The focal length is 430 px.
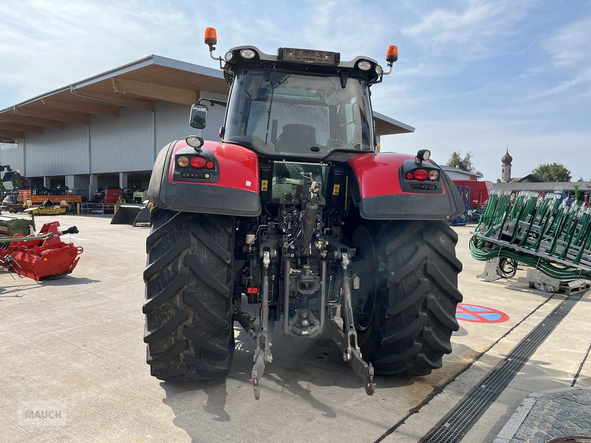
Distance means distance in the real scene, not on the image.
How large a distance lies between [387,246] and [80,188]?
35.0 metres

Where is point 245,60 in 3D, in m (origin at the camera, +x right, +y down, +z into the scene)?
(-0.41, -1.32, 3.55)

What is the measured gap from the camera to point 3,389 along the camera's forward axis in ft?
10.2

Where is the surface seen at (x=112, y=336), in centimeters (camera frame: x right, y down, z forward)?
(-182, 114, 430)

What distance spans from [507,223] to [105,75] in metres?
18.7

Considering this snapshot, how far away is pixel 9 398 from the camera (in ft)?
9.73

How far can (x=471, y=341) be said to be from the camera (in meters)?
4.41

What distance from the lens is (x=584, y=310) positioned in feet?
19.8

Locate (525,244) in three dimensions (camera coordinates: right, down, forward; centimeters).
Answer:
(389, 40, 732)

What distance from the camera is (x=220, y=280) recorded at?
9.34ft

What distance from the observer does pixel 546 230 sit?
712 cm

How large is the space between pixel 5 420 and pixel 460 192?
26324mm

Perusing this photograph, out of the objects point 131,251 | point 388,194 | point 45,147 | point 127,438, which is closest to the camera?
point 127,438

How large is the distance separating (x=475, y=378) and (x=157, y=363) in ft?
8.08

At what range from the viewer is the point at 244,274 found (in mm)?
3396

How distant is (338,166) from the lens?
11.8ft

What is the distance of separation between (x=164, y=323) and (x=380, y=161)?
1908mm

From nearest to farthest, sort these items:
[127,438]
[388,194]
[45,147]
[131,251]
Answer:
[127,438], [388,194], [131,251], [45,147]

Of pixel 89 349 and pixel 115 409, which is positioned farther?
pixel 89 349

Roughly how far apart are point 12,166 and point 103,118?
69.3 feet

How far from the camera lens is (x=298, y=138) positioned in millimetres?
3543

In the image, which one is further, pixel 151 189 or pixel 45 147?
pixel 45 147
